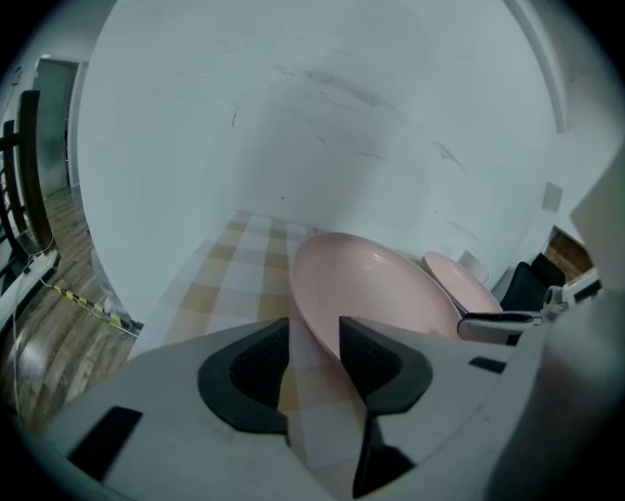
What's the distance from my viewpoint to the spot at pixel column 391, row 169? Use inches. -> approximately 11.1 inches
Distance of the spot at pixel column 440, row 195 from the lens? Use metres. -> approximately 0.324 metres
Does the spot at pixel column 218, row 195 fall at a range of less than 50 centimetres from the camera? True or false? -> true
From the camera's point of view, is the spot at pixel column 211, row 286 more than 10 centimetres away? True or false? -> true
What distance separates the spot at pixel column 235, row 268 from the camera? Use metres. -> approximately 0.169 metres
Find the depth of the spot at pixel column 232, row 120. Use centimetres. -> approximately 20.0 centimetres
